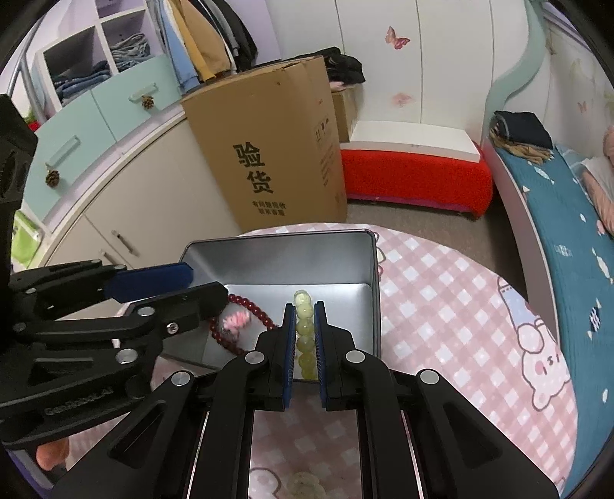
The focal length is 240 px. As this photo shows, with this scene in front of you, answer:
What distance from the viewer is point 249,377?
0.070 meters

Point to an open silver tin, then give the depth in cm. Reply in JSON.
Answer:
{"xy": [276, 261], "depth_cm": 18.5}

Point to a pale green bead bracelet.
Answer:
[303,330]

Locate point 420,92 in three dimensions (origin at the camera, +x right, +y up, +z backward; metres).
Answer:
(0.623, 0.867, -0.928)

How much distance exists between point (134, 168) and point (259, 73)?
47.6 cm

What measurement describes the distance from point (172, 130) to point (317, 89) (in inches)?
20.79

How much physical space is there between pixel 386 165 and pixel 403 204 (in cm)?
32.7

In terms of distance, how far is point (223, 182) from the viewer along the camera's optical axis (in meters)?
0.925

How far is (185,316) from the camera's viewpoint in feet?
0.296

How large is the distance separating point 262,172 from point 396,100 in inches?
34.60

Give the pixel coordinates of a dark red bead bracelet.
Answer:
(250, 303)

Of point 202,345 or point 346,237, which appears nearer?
point 346,237

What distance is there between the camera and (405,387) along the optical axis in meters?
0.067

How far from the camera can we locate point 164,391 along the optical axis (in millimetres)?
56

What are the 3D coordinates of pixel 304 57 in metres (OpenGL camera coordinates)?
(0.006, 0.908, -0.804)

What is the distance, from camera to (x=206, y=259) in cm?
19.2

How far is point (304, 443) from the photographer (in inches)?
5.09

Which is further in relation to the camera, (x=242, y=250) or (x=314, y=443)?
(x=242, y=250)

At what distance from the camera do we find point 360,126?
113.4cm

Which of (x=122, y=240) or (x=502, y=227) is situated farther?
(x=502, y=227)
